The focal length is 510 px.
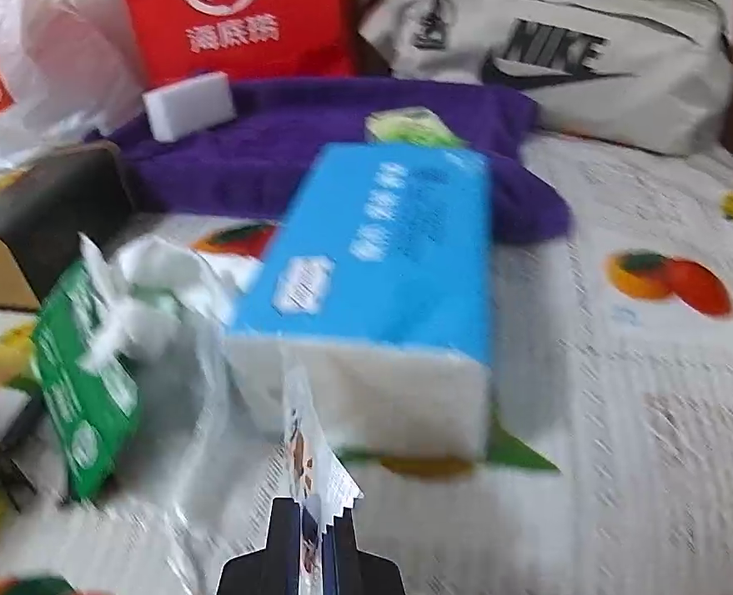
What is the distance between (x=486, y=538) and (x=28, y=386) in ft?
0.766

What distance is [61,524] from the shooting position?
163mm

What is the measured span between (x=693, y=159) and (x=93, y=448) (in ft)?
1.729

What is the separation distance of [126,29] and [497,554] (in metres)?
0.700

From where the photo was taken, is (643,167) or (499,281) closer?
(499,281)

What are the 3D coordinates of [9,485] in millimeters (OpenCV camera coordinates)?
(-157, 78, 175)

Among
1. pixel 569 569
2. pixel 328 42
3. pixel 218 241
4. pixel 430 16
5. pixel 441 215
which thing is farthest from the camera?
pixel 328 42

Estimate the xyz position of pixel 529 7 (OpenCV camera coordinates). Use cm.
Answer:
(14.8, -26.2, 39.1)

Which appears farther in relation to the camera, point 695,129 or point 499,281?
point 695,129

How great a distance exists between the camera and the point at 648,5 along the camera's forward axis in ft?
1.210

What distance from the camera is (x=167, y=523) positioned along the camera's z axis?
0.540 feet

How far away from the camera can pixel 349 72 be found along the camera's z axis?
49.8 centimetres

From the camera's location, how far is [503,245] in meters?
0.291

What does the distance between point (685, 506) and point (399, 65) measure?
1.440ft

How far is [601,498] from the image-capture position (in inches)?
6.47

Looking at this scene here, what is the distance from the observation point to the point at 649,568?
0.140 m

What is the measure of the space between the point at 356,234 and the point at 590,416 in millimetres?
120

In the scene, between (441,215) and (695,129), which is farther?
(695,129)

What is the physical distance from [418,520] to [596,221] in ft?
0.777

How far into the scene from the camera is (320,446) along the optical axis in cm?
11.4

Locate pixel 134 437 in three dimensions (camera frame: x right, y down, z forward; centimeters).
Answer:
(-9.8, 5.8, 19.6)

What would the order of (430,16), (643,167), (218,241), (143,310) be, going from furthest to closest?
1. (430,16)
2. (643,167)
3. (218,241)
4. (143,310)

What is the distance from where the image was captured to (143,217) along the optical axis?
351mm
